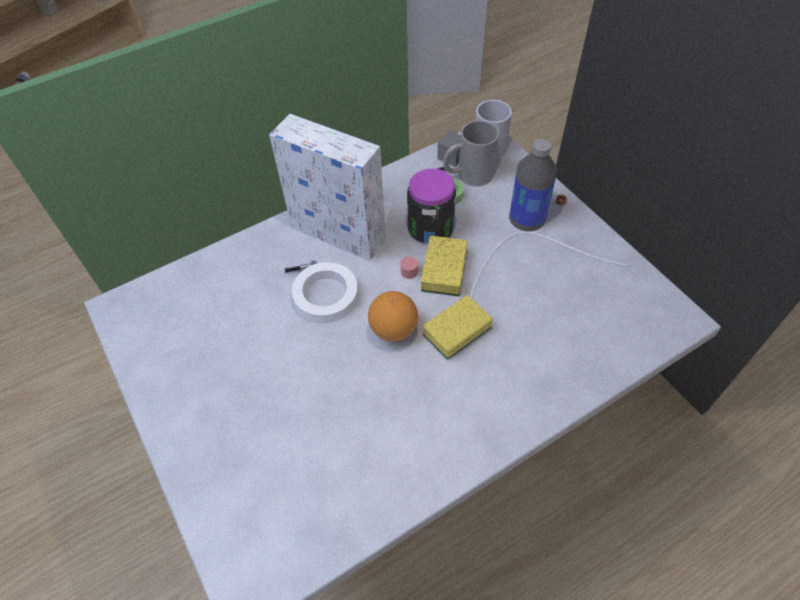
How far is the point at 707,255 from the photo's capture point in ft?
4.454

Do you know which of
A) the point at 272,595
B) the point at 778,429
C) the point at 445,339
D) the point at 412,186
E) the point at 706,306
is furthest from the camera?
the point at 778,429

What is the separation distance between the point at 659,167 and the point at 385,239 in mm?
626

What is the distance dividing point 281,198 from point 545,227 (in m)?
0.778

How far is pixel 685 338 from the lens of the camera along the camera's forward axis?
104.6cm

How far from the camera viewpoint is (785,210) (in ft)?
3.761

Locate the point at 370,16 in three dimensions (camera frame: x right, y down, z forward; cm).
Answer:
(-6.6, -63.6, 144.7)

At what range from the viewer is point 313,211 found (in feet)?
3.692

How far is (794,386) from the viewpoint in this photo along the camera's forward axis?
166.4 cm

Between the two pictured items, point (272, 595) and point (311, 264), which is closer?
point (272, 595)

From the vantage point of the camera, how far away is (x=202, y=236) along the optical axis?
1634mm

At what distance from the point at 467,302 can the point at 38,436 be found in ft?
4.023

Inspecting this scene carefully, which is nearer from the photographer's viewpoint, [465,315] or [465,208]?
[465,315]

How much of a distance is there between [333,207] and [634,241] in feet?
2.666

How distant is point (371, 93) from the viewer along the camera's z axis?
1608 millimetres

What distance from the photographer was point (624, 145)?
4.665 feet

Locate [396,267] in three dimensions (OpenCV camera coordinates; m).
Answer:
(-0.006, -0.058, 1.146)
